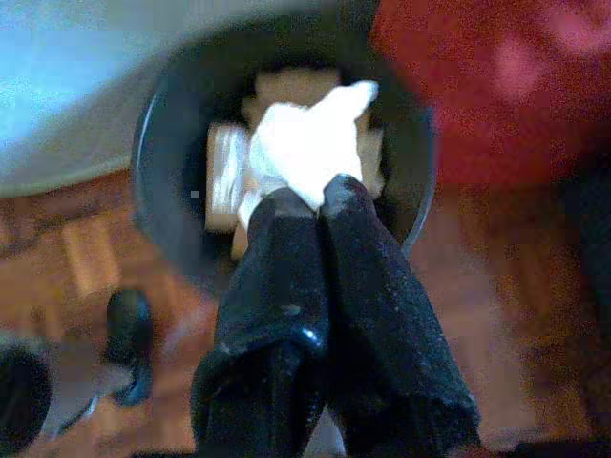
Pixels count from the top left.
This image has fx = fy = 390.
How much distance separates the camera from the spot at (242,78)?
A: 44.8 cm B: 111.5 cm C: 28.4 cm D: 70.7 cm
A
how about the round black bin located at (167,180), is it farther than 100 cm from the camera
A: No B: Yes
A
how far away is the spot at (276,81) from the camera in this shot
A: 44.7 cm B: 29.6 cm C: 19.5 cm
A
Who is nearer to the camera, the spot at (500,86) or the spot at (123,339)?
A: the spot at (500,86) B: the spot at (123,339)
A
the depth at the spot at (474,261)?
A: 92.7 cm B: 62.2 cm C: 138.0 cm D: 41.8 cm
B
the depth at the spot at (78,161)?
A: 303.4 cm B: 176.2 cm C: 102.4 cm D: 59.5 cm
D
